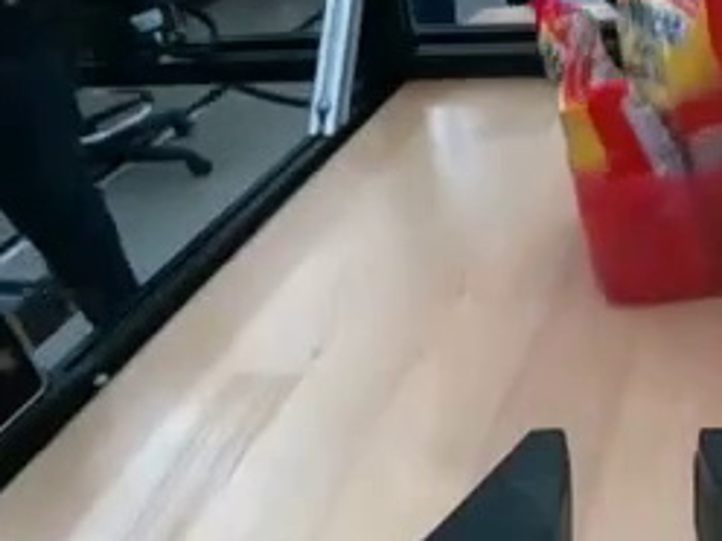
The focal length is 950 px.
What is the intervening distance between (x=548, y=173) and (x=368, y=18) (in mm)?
235

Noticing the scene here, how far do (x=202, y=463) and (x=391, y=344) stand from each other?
0.099 m

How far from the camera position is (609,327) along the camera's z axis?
415mm

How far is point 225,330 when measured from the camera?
1.568 feet

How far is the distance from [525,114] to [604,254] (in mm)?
267

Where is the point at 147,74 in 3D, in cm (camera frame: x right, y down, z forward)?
(-17.0, -16.2, 85.2)

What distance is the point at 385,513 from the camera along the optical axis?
34.4cm

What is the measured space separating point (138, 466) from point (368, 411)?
3.64 inches

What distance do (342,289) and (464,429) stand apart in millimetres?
136

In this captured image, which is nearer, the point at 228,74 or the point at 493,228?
the point at 493,228

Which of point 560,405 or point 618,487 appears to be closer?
point 618,487

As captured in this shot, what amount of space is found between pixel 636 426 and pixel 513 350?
0.075 meters

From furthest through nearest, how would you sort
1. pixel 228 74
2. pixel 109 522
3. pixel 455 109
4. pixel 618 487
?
pixel 228 74
pixel 455 109
pixel 109 522
pixel 618 487

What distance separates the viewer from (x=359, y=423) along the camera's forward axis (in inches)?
15.48

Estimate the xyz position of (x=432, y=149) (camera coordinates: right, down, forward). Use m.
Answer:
(0.048, -0.078, 0.624)

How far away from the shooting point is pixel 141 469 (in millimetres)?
397

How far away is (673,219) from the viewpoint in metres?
0.386

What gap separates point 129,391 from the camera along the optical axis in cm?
44.9

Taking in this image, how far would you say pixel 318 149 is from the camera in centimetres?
65.3

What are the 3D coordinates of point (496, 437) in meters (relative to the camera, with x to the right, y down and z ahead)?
(0.053, 0.065, 0.367)

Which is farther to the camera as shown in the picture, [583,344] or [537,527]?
[583,344]

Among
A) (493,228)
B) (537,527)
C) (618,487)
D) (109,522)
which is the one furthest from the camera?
(493,228)

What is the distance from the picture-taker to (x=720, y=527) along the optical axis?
0.294 ft
